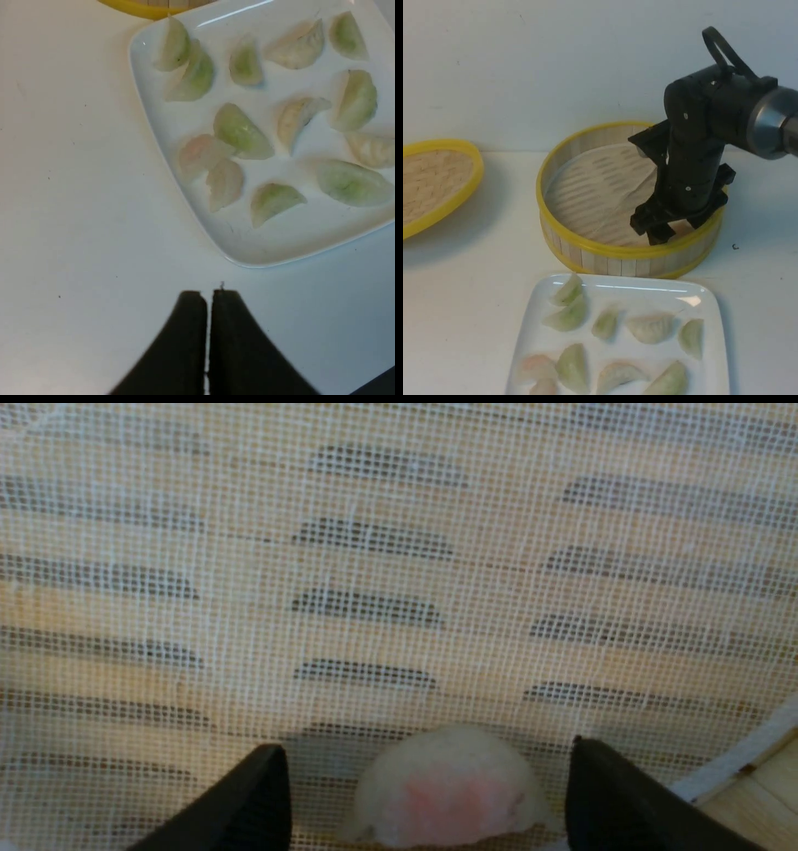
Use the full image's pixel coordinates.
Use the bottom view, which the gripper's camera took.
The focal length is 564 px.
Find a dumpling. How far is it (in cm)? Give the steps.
Position in the image: (445, 795)
Opposite edges: (350, 811), (531, 767)
Size in the image = sqrt((531 - 350)**2 + (811 - 767)**2) = 186 px
Real size ~ 3.9 cm
Distance from the camera = focal length * real size / size in the image = 564 * 3.9 / 186 = 11.8 cm
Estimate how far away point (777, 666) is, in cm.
12.3
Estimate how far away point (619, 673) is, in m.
0.121
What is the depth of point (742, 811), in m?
0.121
